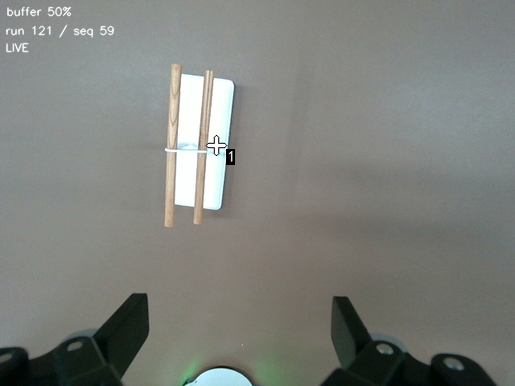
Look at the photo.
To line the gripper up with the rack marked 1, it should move 2.7 inches to the left and 4.7 inches up.
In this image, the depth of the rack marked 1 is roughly 22.3 inches.
